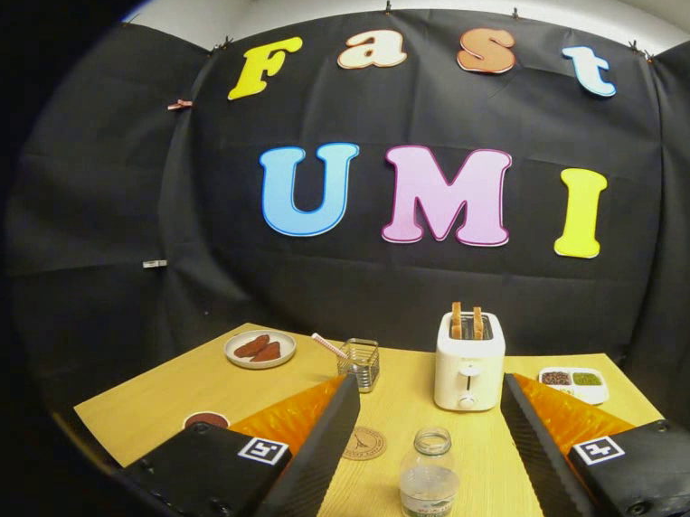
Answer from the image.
Operator: The coaster near (x=363, y=444) and pixel (x=333, y=193): distance? Roughly is fine.
Robot: 694 mm
Operator: I'd like to know which is nearer the camera: pixel (x=552, y=173) or the coaster near (x=363, y=444).
Robot: the coaster near (x=363, y=444)
Operator: Is pixel (x=440, y=96) at less than 1100 mm from the camera?
Robot: yep
Operator: i need the depth for pixel (x=359, y=59)
Roughly is fine.
Robot: 753 mm
Operator: I want to know how far pixel (x=470, y=456) is from the camera. Roughly is fine.
Robot: 325 mm
